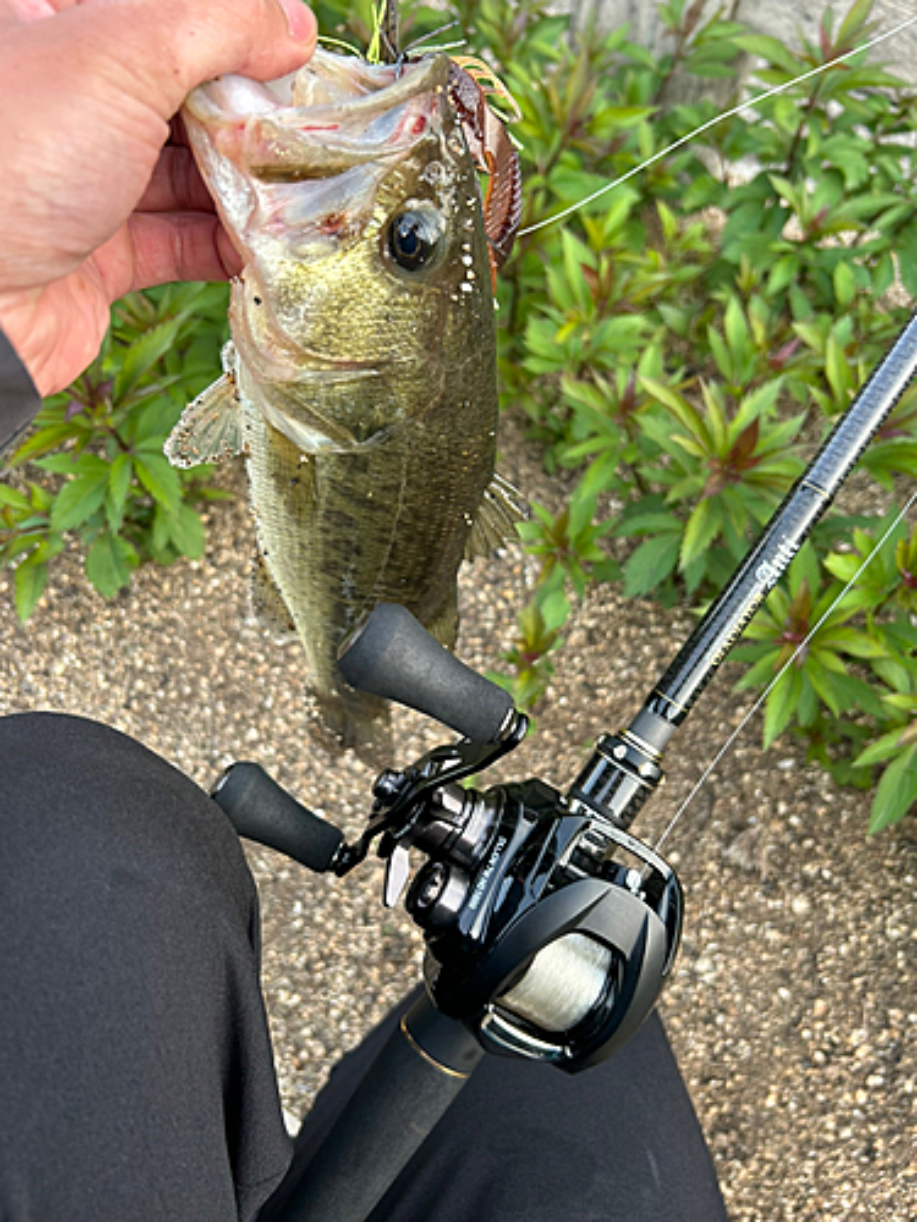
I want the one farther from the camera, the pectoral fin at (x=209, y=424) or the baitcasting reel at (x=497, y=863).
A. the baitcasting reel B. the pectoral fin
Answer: B
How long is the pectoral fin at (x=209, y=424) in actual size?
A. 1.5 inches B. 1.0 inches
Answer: A
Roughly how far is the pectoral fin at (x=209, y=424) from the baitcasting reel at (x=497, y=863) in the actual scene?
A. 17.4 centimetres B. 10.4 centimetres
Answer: A
